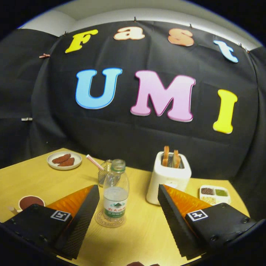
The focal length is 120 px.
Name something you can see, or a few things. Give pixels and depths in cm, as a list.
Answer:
- pink-and-white striped straw (94, 161): 42.2 cm
- pale yellow wooden table (38, 182): 35.3 cm

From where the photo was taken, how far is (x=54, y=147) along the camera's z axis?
34.09 inches

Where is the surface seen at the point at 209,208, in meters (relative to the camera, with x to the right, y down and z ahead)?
(0.063, 0.069, 0.064)

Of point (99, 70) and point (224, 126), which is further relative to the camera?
point (99, 70)

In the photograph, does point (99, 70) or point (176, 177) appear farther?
point (99, 70)

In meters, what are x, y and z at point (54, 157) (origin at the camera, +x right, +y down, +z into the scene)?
(-0.462, 0.162, 0.596)

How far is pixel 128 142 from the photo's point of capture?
690 millimetres

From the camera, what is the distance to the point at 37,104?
799 millimetres

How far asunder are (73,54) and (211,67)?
1045 mm

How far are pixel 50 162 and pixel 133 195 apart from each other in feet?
1.537

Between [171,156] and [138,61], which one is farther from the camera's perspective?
[138,61]

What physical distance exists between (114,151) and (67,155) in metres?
0.288

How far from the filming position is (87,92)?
0.707m

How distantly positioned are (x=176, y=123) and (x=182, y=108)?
10.4cm

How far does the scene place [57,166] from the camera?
49.6 cm

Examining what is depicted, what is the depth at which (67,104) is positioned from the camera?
757 mm

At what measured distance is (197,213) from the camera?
6.2cm

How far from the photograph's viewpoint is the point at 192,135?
611 mm
